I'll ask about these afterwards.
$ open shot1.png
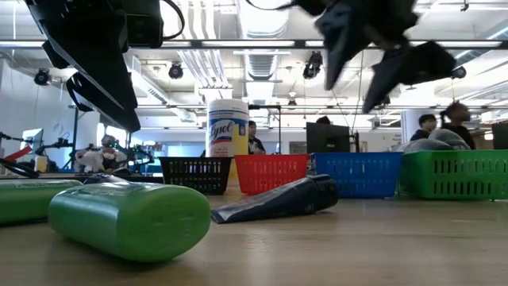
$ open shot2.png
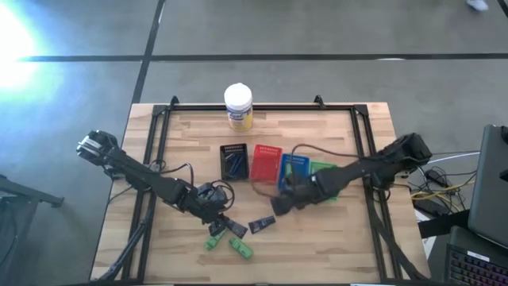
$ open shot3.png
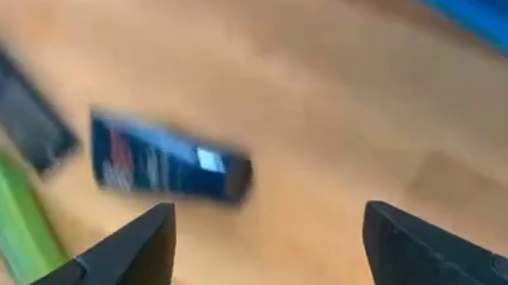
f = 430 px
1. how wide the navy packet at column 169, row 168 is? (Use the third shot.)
The navy packet at column 169, row 168: about 0.035 meters.
